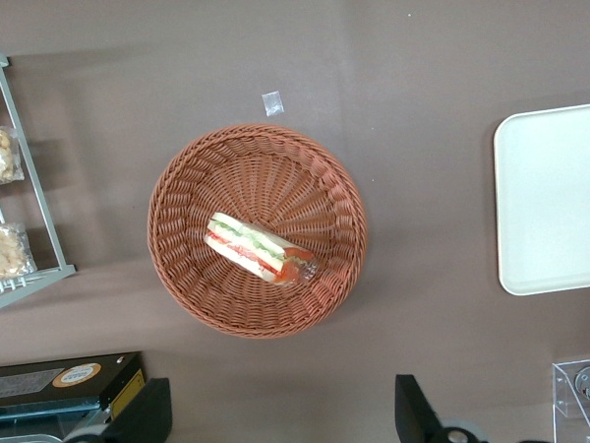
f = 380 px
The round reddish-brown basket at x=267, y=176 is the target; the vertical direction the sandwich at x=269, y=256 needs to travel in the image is up.
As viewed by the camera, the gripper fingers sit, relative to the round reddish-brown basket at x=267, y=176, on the right.
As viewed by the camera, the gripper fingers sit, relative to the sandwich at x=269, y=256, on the right.
